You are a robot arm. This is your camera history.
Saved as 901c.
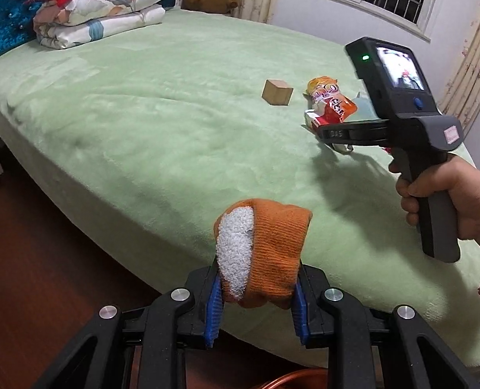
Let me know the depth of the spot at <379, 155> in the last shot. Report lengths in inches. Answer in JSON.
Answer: {"estimate_in": 11.9}
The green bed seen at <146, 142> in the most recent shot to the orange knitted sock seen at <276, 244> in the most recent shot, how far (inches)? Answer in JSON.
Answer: {"estimate_in": 8.8}
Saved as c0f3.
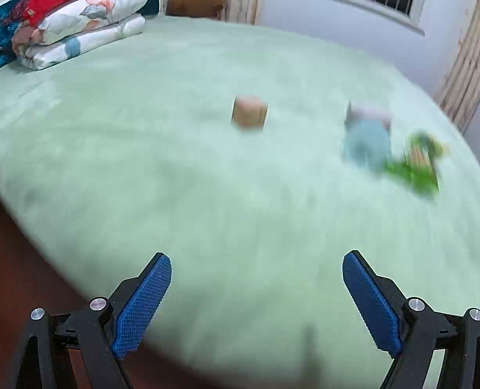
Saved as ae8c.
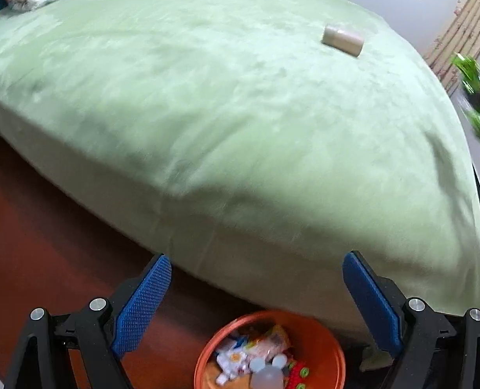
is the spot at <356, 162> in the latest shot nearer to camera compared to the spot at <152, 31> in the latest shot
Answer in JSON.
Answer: {"estimate": true}
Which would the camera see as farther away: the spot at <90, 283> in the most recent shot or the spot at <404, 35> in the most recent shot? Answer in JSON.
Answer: {"estimate": "spot at <404, 35> in the most recent shot"}
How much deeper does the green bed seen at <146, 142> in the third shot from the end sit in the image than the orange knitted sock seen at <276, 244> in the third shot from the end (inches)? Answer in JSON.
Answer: {"estimate_in": 6.8}
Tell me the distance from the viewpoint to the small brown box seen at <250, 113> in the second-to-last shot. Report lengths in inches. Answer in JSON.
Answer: {"estimate_in": 12.0}
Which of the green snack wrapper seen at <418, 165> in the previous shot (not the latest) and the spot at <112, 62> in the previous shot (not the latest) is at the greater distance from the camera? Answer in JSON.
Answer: {"estimate": "spot at <112, 62> in the previous shot (not the latest)"}
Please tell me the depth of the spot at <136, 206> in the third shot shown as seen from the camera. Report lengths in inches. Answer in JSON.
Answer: {"estimate_in": 10.2}
